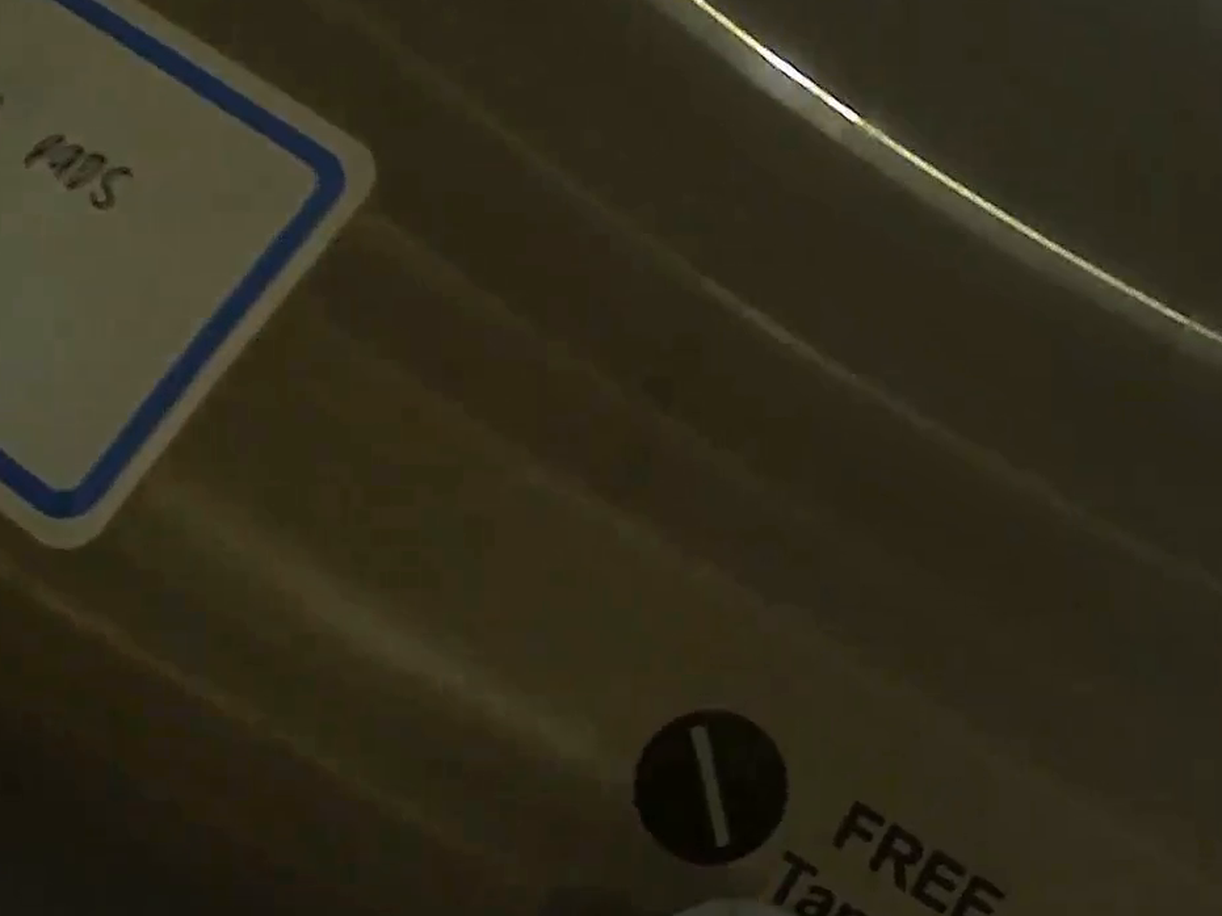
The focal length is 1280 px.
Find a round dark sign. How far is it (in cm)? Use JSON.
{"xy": [716, 785], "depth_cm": 15.6}
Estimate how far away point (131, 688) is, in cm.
15.2
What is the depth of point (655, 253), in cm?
16.8
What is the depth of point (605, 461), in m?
0.163
